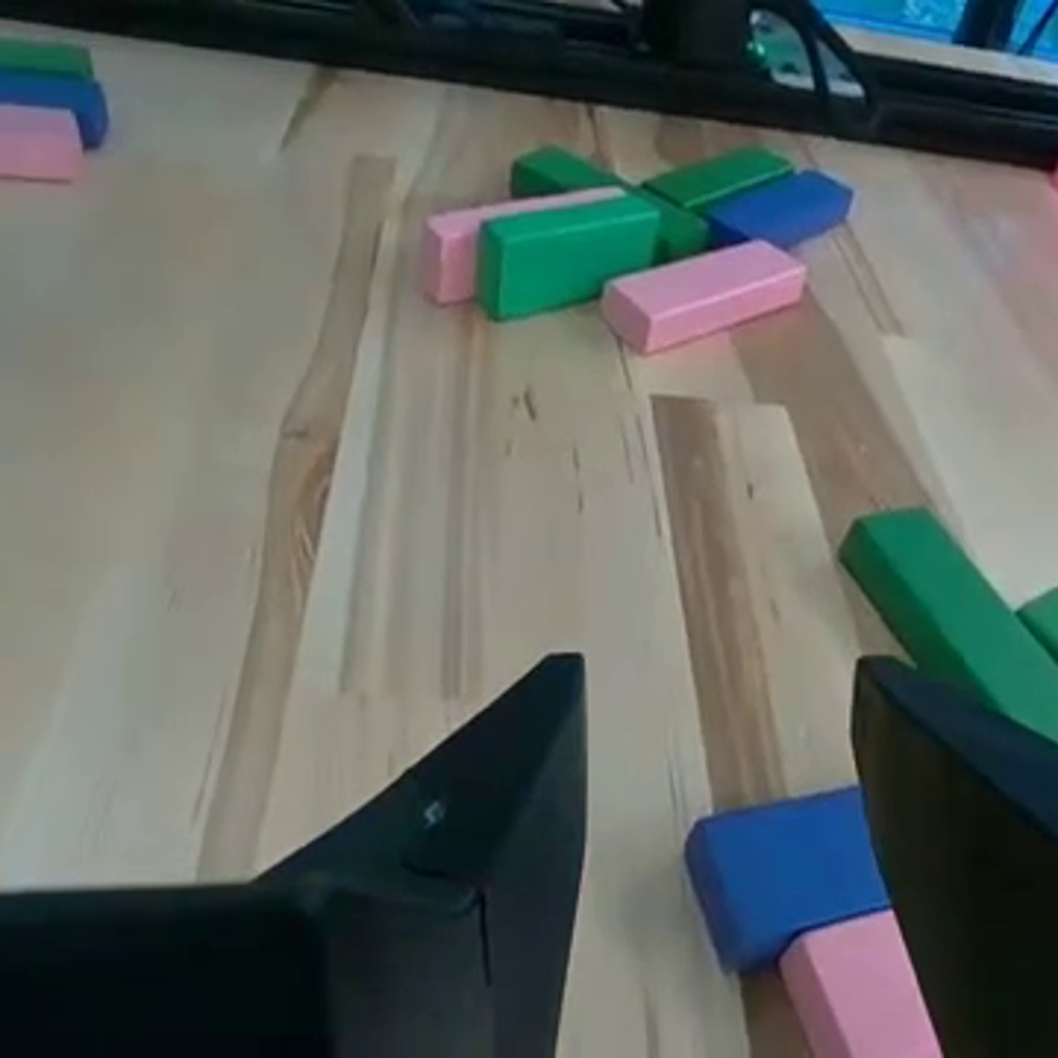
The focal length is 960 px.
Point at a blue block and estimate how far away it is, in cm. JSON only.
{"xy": [789, 865], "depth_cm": 17.6}
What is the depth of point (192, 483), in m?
0.233
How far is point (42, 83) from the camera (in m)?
0.332
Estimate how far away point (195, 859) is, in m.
0.170
